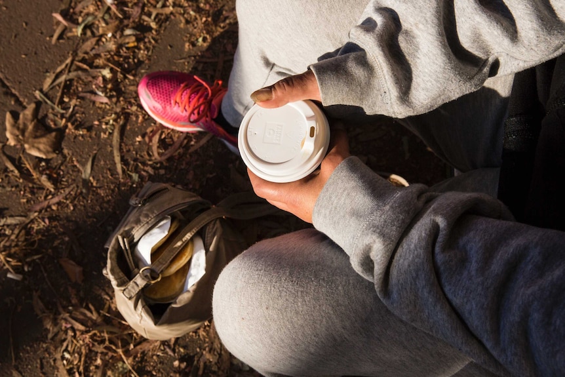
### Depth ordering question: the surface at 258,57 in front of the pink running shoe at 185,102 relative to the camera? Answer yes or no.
yes

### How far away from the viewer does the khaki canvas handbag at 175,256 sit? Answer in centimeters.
70.8

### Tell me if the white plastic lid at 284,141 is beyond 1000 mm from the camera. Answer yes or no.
no

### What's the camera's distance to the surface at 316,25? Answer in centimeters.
58.2

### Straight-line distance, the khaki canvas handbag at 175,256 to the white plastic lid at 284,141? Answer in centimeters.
23.6

